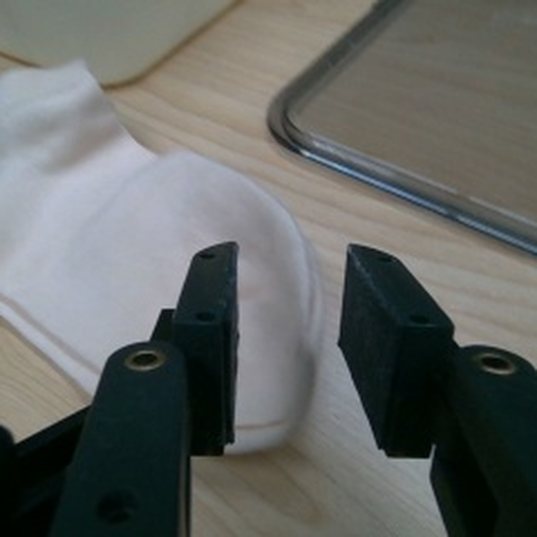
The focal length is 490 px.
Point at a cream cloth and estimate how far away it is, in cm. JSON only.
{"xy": [77, 218], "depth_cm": 17.9}
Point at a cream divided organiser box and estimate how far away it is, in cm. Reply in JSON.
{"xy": [119, 34], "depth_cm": 22.0}
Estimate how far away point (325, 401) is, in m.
0.14
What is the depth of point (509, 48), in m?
0.24
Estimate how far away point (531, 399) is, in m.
0.06
